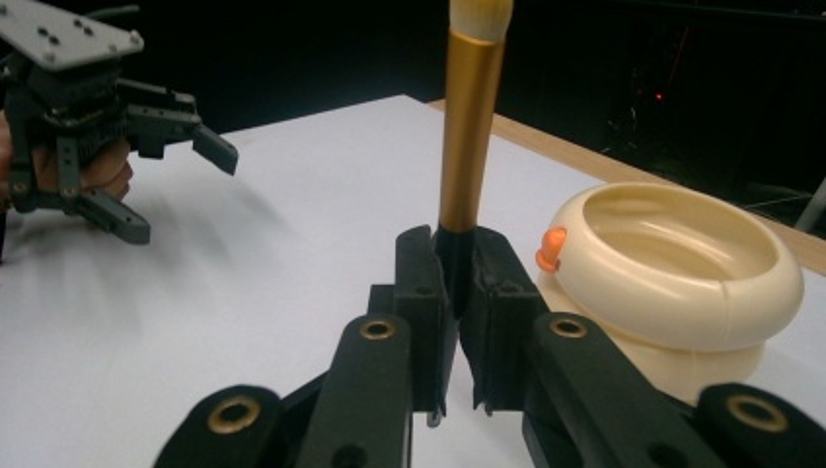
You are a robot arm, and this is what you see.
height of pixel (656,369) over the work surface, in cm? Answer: It's 6.0 cm up.
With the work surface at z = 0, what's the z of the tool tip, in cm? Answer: The tips are 13.9 cm up.
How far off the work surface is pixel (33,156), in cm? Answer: Its height is 9.7 cm.
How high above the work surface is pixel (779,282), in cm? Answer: It's 9.9 cm up.
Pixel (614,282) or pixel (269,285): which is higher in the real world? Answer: It's pixel (614,282).
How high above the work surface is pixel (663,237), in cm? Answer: Its height is 7.1 cm.
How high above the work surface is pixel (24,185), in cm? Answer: Its height is 8.8 cm.
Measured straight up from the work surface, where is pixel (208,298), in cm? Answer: It's 0.0 cm up.
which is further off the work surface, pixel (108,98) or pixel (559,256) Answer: It's pixel (108,98).
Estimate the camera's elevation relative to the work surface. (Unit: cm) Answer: The camera is at 20.9 cm.
